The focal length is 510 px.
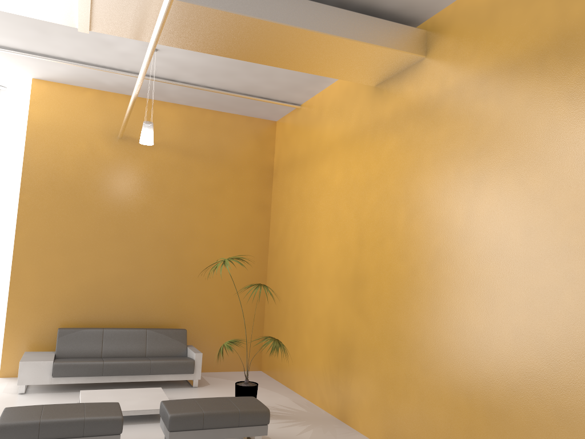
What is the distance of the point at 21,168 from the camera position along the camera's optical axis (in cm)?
766

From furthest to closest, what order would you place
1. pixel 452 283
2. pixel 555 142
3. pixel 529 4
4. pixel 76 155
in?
pixel 76 155, pixel 452 283, pixel 529 4, pixel 555 142

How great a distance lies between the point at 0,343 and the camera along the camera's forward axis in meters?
7.45

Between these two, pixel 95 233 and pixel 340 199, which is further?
pixel 95 233

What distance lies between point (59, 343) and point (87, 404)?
284cm

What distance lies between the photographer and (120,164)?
821cm

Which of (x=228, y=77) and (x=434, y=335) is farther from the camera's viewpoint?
(x=228, y=77)

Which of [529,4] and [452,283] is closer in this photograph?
[529,4]

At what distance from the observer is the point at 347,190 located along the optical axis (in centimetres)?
661

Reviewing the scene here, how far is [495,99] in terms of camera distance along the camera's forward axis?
4.32 metres

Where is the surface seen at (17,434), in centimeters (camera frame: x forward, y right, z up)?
(423, -230, -179)

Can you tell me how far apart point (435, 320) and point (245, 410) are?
2.05 m

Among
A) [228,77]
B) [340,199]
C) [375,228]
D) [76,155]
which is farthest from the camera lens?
[76,155]

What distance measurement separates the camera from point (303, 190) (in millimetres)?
7930

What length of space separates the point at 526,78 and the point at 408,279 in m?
2.21

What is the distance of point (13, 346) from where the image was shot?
24.5 feet

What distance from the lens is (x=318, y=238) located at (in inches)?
286

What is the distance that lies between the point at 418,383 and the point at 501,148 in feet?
7.73

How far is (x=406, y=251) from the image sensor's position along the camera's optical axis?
17.4ft

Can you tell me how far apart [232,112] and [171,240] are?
249 cm

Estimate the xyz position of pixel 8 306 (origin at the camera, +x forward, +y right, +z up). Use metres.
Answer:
(7.47, -4.18, -1.28)

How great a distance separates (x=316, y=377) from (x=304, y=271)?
60.7 inches

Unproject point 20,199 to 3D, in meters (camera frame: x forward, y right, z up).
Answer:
(7.62, -4.08, 0.30)
